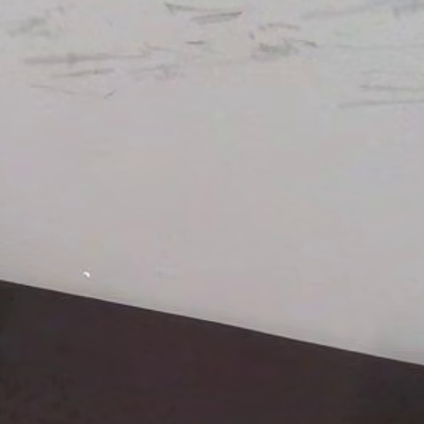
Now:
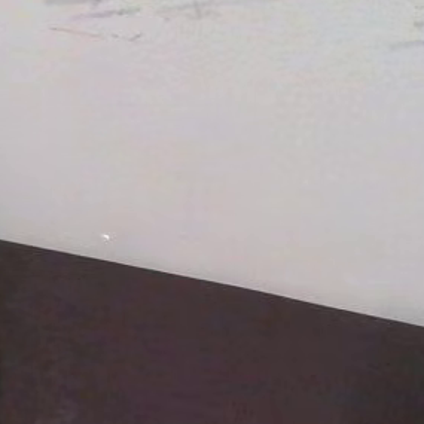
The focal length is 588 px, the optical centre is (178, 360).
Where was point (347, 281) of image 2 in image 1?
[312, 316]
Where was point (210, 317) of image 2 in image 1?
[185, 351]
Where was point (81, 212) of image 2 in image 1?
[62, 251]
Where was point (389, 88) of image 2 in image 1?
[341, 142]
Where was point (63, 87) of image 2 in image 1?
[44, 137]
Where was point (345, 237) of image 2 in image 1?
[309, 275]
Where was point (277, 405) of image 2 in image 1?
out of view
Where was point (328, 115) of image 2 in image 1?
[287, 165]
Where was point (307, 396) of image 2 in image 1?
out of view
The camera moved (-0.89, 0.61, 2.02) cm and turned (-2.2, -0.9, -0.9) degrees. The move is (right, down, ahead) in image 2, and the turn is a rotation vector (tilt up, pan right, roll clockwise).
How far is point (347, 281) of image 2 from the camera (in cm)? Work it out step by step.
In image 1: (312, 316)
Lens distortion: small
Corrected for the turn = (312, 316) rotated by (2.2, 0.9, 0.9) degrees = (323, 295)
Shift in x = 323 - 347 = -24 px
Pixels from centre = 323 - 178 = 145 px
Depth = (focal length × move right - pixels from centre × move ahead) / shift = (588 × (-0.89) - 145 × 2.02) / (-24) = (-523.32 - 292.9) / (-24) = -816.22 / (-24) = 34.0 cm
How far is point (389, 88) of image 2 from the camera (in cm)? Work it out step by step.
In image 1: (341, 142)
Lens distortion: small
Corrected for the turn = (341, 142) rotated by (2.2, 0.9, 0.9) degrees = (357, 118)
Shift in x = 357 - 389 = -32 px
Pixels from centre = 357 - 178 = 179 px
Depth = (focal length × move right - pixels from centre × move ahead) / shift = (588 × (-0.89) - 179 × 2.02) / (-32) = (-523.32 - 361.58) / (-32) = -884.9 / (-32) = 27.7 cm
